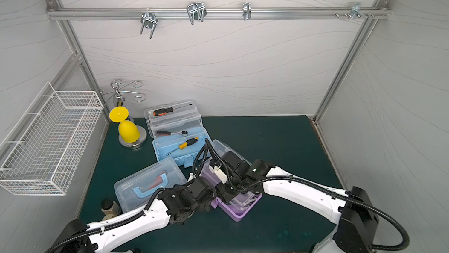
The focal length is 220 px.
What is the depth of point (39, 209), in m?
0.73
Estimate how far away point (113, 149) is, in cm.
110.0
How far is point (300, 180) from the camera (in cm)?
52.2
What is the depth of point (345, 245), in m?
0.47
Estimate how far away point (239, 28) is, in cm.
88.1
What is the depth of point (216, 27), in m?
0.87
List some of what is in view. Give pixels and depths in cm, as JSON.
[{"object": "small metal clamp", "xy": [247, 13], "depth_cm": 79.6}, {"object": "wire hook rack", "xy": [119, 92], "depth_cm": 91.8}, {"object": "orange black screwdriver in lid", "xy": [158, 112], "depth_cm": 104.1}, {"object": "right metal bracket hook", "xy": [355, 10], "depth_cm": 78.6}, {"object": "yellow handled screwdriver", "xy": [189, 142], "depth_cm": 109.0}, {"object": "white wire basket", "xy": [43, 151], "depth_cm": 69.8}]
